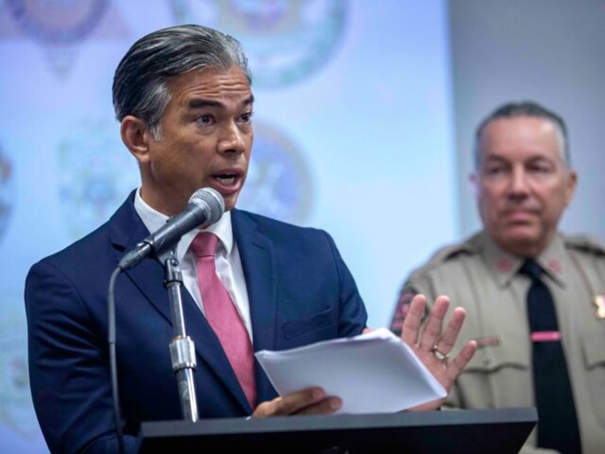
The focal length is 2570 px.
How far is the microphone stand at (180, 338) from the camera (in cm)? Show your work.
Endpoints: (168, 250), (192, 422)
Physical size: about 29.9 cm
Apparent size = sqrt((192 - 168)^2 + (422 - 250)^2) = 174 px
Distance from the camera = focal length * physical size / apparent size = 2570 * 29.9 / 174 = 441.6 cm
